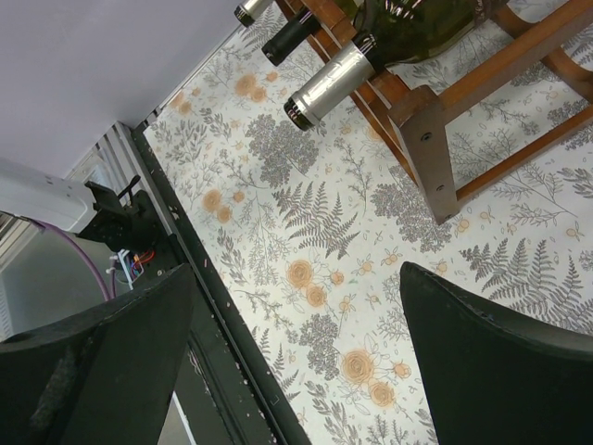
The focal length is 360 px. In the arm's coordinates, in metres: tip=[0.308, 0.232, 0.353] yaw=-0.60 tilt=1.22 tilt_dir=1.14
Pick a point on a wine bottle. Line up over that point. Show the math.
Wine bottle: at (303, 25)
Spot straight below the gripper: (414, 320)
Error right in the image ≈ -0.072 m
Error up in the image ≈ 0.337 m
Image right, in the arm's axes = (cos(yaw), sin(yaw)) = (cos(-0.60), sin(-0.60)) = (0.825, -0.565)
Image up, in the arm's axes = (-sin(yaw), cos(yaw)) = (0.565, 0.825)
Move = error right × image right + error up × image up = -0.072 × (0.825, -0.565) + 0.337 × (0.565, 0.825) = (0.131, 0.319) m
Goal = tip + move = (0.308, 0.232) + (0.131, 0.319) = (0.439, 0.551) m
Distance to move = √(0.131² + 0.319²) = 0.345 m
Already lined up (within 0.02 m)? 0.345 ≥ 0.02, so no
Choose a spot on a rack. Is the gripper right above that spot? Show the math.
Rack: at (409, 118)
Spot straight below the gripper: (414, 320)
Error right in the image ≈ 0.045 m
Error up in the image ≈ 0.103 m
Image right, in the arm's axes = (cos(yaw), sin(yaw)) = (cos(-0.60), sin(-0.60)) = (0.825, -0.565)
Image up, in the arm's axes = (-sin(yaw), cos(yaw)) = (0.565, 0.825)
Move = error right × image right + error up × image up = 0.045 × (0.825, -0.565) + 0.103 × (0.565, 0.825) = (0.095, 0.060) m
Goal = tip + move = (0.308, 0.232) + (0.095, 0.060) = (0.403, 0.292) m
Distance to move = √(0.095² + 0.060²) = 0.112 m
Lined up (within 0.02 m)? 0.112 ≥ 0.02, so no
